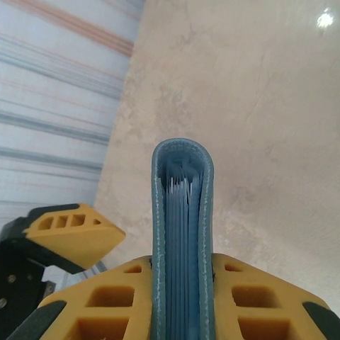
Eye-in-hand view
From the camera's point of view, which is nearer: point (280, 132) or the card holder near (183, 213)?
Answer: The card holder near (183, 213).
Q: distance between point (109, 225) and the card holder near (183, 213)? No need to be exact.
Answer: 12cm.
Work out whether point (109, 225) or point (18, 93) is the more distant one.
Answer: Point (18, 93).
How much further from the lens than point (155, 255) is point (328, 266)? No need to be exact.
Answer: 16cm.
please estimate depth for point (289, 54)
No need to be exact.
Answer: 30cm.
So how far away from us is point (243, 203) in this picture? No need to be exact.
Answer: 32cm.
